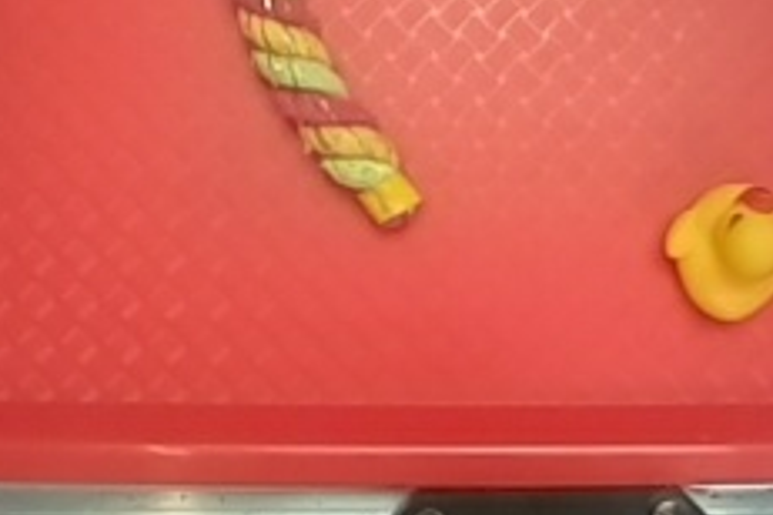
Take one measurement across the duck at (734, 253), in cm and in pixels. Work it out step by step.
True span ≈ 3.1 cm
Edges: (694, 202), (771, 299)
Span in the image = √((771 − 694)² + (299 − 202)²) = 124 px
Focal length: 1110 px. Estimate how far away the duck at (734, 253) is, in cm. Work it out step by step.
Distance = focal length × true span / span in the image = 1110 × 3.1 / 124 = 27.8 cm
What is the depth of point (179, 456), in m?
0.27
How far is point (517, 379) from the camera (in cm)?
28.2
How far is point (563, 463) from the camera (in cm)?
26.8
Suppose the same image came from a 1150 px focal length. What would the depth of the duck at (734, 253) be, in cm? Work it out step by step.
Distance = focal length × true span / span in the image = 1150 × 3.1 / 124 = 28.8 cm
